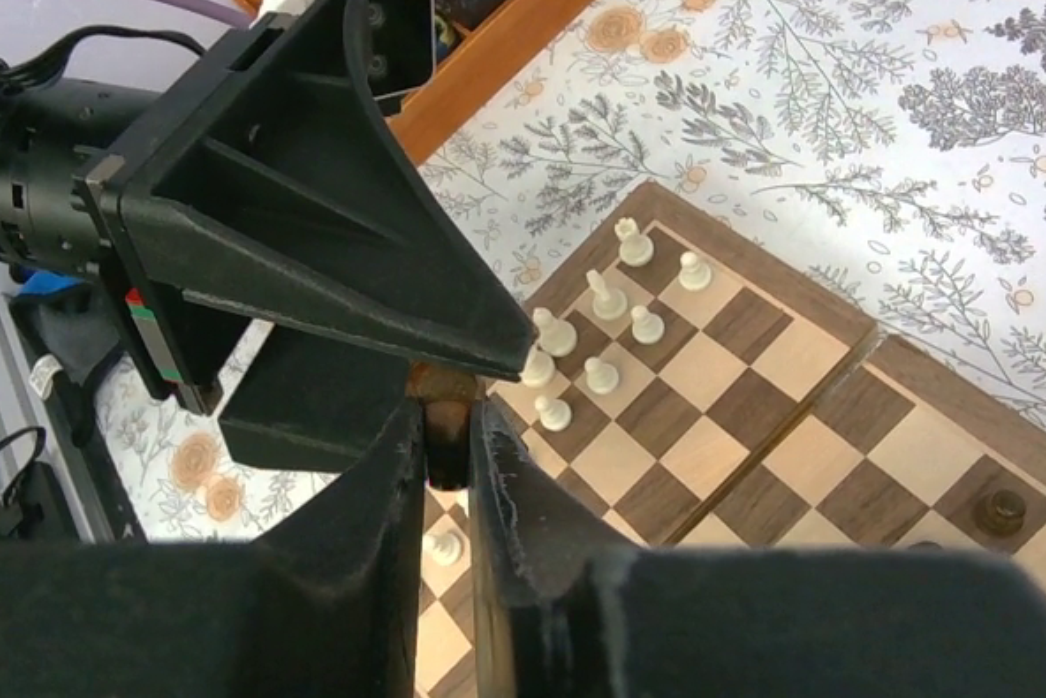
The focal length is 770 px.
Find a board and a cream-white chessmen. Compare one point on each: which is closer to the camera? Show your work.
Board: at (658, 444), depth ~ 35.8 cm
Cream-white chessmen: at (636, 246), depth ~ 39.9 cm
Depths: 35.8 < 39.9
Closer: board
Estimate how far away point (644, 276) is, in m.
0.40
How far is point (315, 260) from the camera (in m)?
0.16
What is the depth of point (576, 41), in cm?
52.0
